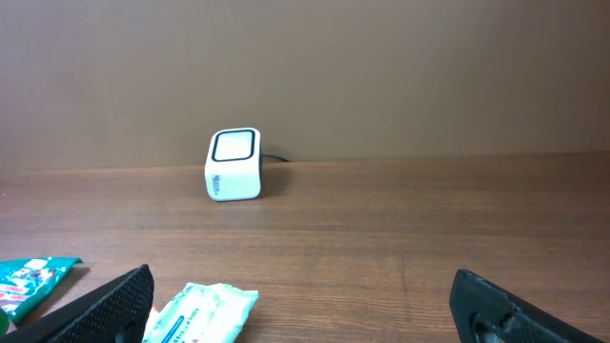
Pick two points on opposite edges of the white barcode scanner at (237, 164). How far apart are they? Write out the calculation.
Real span ≈ 9.4 cm
Edge pixels: (205, 164), (261, 164)
Span in the image = 261 - 205 = 56 px
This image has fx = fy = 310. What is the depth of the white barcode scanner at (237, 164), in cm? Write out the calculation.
Distance = focal length × real span / span in the image = 310 × 9.4 / 56 = 52.0 cm
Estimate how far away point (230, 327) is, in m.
0.269
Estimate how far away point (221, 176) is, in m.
0.499
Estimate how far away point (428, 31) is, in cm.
51.4
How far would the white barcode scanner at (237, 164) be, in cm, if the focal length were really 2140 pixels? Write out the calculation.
Distance = focal length × real span / span in the image = 2140 × 9.4 / 56 = 359.2 cm
